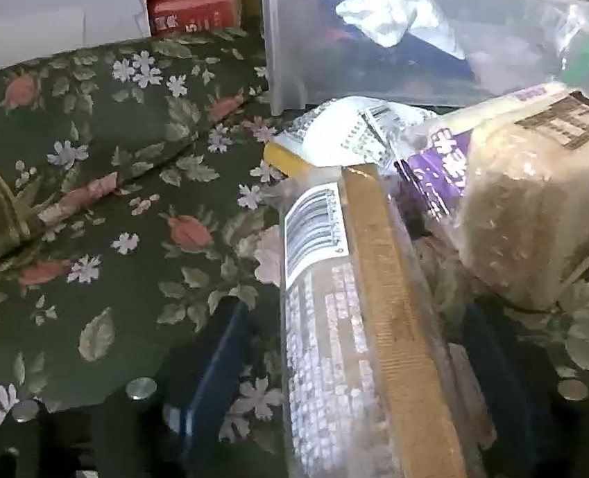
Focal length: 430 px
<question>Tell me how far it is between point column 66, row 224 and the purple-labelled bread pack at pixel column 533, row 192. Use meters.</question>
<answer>0.179 m</answer>
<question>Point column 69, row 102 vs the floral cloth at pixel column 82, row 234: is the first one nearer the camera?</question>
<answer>No</answer>
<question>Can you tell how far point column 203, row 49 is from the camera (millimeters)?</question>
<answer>227 mm</answer>
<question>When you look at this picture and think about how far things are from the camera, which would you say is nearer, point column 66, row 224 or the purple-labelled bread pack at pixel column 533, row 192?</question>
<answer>The purple-labelled bread pack at pixel column 533, row 192</answer>
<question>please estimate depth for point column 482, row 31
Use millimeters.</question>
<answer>176 mm</answer>
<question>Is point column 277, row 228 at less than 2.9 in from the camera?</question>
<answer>No</answer>
